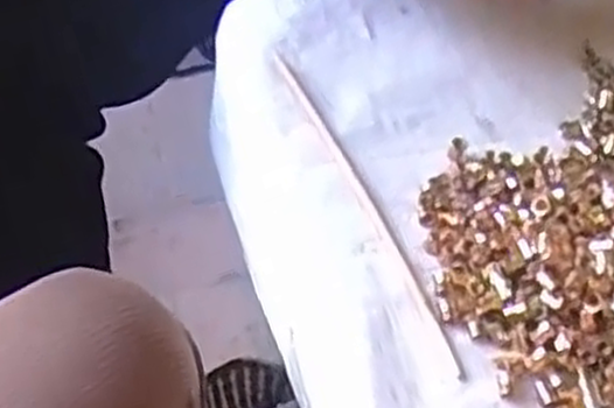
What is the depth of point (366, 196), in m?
0.493
